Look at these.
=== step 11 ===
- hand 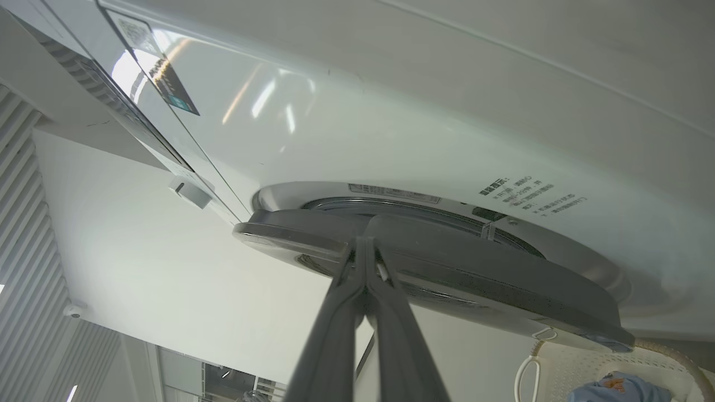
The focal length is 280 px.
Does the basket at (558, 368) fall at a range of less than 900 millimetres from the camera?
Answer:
yes
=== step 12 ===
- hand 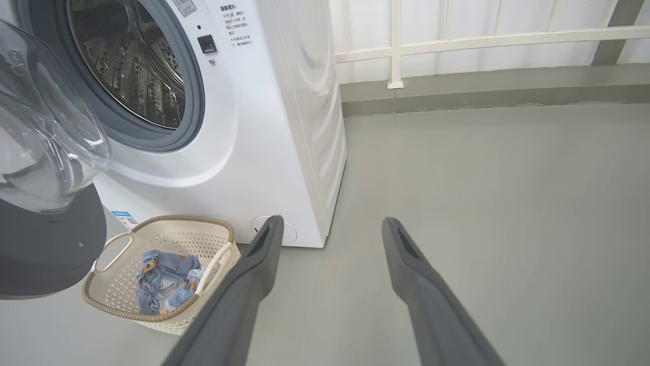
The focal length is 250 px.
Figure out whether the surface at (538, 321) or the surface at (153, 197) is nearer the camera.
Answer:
the surface at (538, 321)
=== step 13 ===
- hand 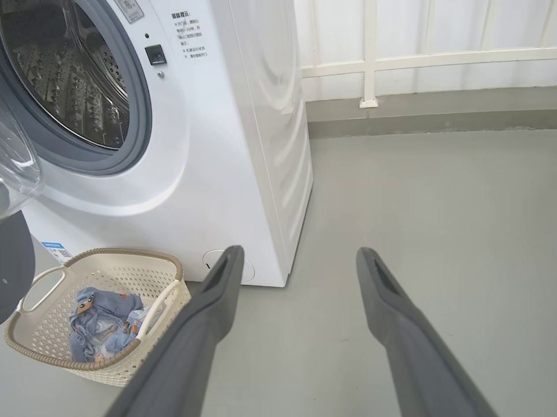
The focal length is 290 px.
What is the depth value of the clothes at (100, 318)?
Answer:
roughly 516 millimetres
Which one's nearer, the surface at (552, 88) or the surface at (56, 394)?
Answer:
the surface at (56, 394)
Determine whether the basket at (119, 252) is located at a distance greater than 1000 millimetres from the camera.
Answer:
no
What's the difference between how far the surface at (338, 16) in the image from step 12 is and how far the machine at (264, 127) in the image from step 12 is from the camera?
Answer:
roughly 593 millimetres
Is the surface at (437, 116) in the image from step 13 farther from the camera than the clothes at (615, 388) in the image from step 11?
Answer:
yes
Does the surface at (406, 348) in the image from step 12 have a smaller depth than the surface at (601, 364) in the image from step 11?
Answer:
yes
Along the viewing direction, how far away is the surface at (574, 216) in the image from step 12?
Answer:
roughly 524 millimetres
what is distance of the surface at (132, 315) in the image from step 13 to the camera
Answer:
roughly 477 millimetres
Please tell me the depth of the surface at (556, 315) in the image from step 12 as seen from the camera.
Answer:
roughly 394 millimetres
